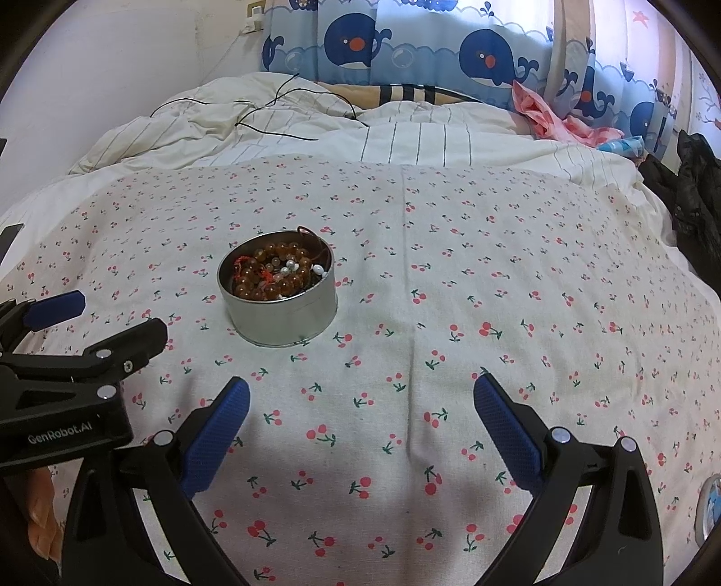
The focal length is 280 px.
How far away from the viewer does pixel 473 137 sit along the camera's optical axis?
49.1 cm

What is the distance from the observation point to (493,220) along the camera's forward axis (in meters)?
0.32

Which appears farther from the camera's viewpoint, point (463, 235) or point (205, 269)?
point (463, 235)

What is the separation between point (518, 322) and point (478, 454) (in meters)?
0.11

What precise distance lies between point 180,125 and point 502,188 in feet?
2.56

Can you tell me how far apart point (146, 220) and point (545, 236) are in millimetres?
581

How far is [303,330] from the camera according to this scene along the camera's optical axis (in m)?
0.21

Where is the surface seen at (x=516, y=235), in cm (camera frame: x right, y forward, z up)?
(18.8, 29.2, 8.0)

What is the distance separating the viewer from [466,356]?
17.9cm

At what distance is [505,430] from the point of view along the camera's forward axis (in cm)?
7.5

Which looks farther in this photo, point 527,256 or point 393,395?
point 527,256

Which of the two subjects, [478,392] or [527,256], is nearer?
[478,392]

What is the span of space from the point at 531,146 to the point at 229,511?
0.77 m

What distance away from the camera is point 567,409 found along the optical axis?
15.2cm

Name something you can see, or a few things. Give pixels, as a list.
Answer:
- thin black cable [275,100]
- wall socket [253,17]
- blue whale-print curtain [405,40]

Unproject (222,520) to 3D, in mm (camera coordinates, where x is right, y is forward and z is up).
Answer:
(-84, 112, -131)

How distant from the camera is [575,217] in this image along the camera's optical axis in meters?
0.33

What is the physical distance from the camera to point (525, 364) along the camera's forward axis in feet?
0.57
